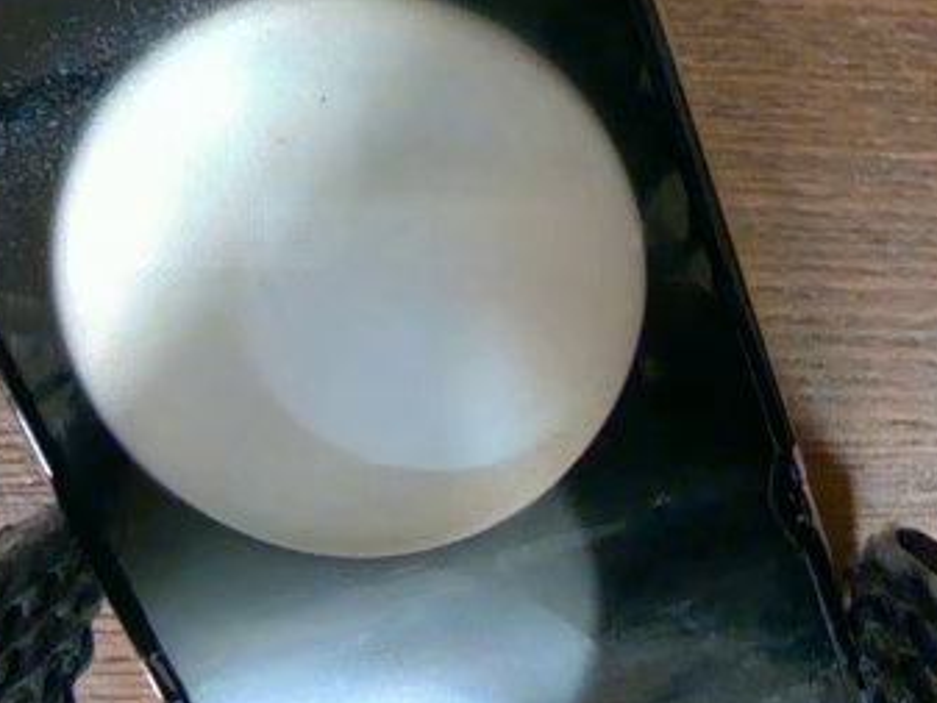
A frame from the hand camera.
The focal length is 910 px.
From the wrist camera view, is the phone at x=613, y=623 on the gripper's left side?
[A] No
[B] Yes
A
